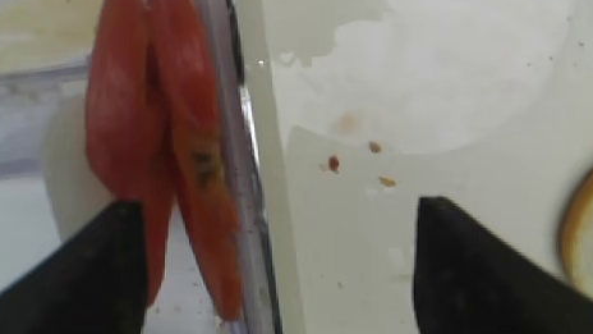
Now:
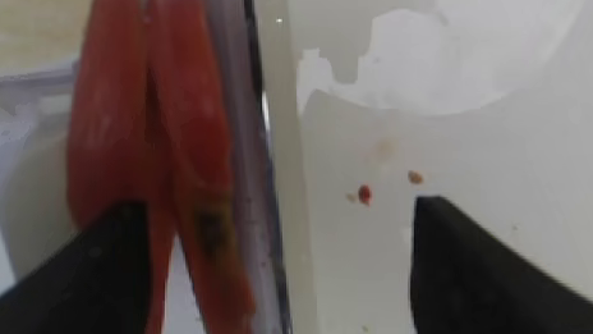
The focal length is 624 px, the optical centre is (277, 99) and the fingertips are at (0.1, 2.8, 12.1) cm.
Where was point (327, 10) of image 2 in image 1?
[296, 17]
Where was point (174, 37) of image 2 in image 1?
[171, 15]
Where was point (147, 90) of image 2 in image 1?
[147, 68]
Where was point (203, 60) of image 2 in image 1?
[196, 29]
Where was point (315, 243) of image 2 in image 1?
[293, 209]
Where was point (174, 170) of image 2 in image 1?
[171, 124]
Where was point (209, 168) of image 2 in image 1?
[202, 113]
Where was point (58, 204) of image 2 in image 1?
[81, 162]
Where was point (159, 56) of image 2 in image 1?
[158, 33]
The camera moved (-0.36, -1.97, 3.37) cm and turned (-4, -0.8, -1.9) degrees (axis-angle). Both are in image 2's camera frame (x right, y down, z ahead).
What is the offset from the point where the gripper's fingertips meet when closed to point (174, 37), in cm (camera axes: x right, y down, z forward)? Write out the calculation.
Same point in image 1: (171, 15)
Lens distortion: small
With the camera's turn undone = (171, 15) rotated by (4, 0.8, 1.9) degrees = (182, -33)
Parallax in y = -33 − 37 = -70 px
Pixels from centre = -33 − 99 = -132 px
Depth = (focal length × move down − pixels from centre × move ahead) / parallax = (624 × (-1.97) − (-132) × 3.37) / (-70) = (-1229.28 − (-444.84)) / (-70) = -784.44 / (-70) = 11.2 cm
Right of the camera = (x − centre x) × depth / focal length = (174 − 277) × 11.2 / 624 = -1.8 cm
Down from the camera = (y − centre y) × depth / focal length = (37 − 99) × 11.2 / 624 = -1.1 cm
From the fingertips = (right, down, depth) − fingertips = (-1.8, -1.1, 11.2) − (0.1, 2.8, 12.1) = (-1.9, -3.9, -0.9) cm
Between the fingers? no
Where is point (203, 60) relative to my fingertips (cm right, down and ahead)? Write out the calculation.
Same point in image 1: (196, 29)
Lens distortion: small
With the camera's turn undone = (196, 29) rotated by (4, 0.8, 1.9) degrees = (207, -18)
Parallax in y = -18 − 60 = -78 px
Pixels from centre = -18 − 99 = -117 px
Depth = (focal length × move down − pixels from centre × move ahead) / parallax = (624 × (-1.97) − (-117) × 3.37) / (-78) = (-1229.28 − (-394.29)) / (-78) = -834.99 / (-78) = 10.7 cm
Right of the camera = (x − centre x) × depth / focal length = (203 − 277) × 10.7 / 624 = -1.3 cm
Down from the camera = (y − centre y) × depth / focal length = (60 − 99) × 10.7 / 624 = -0.7 cm
From the fingertips = (right, down, depth) − fingertips = (-1.3, -0.7, 10.7) − (0.1, 2.8, 12.1) = (-1.4, -3.5, -1.4) cm
Between the fingers? no
